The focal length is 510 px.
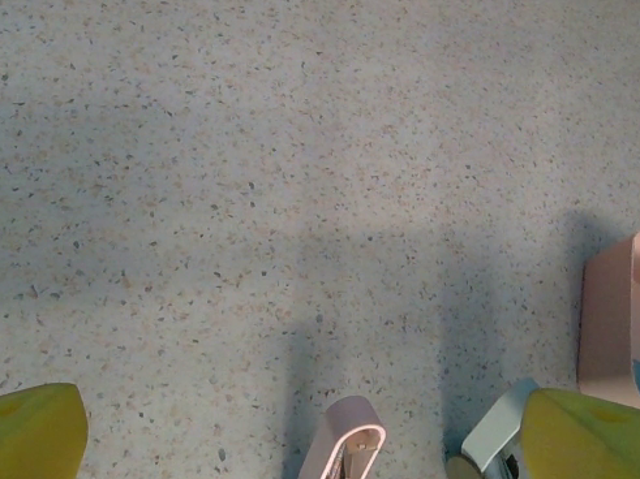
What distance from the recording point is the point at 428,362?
11.83 inches

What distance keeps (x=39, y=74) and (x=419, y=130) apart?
0.797 feet

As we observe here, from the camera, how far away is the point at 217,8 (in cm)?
32.3

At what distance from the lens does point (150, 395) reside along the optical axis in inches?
9.03

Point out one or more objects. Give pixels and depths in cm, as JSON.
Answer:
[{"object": "salmon-pink tray", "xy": [621, 294], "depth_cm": 33.9}]

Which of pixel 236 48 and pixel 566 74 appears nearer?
pixel 236 48

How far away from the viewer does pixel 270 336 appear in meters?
0.26

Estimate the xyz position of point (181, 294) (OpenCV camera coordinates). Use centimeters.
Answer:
(-6.9, 2.8, 25.1)

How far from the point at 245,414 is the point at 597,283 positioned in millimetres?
266

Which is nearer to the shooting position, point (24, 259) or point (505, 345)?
point (24, 259)

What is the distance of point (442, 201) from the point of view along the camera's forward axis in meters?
0.35

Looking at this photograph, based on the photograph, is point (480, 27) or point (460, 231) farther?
point (480, 27)

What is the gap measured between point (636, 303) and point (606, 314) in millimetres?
77

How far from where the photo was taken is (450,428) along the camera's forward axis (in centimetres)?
29.2

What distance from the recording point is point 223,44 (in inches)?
12.41

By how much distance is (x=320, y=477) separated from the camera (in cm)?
20.8

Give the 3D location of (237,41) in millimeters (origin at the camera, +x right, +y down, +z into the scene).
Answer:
(-53, -128, 321)

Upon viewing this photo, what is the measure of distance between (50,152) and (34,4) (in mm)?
93
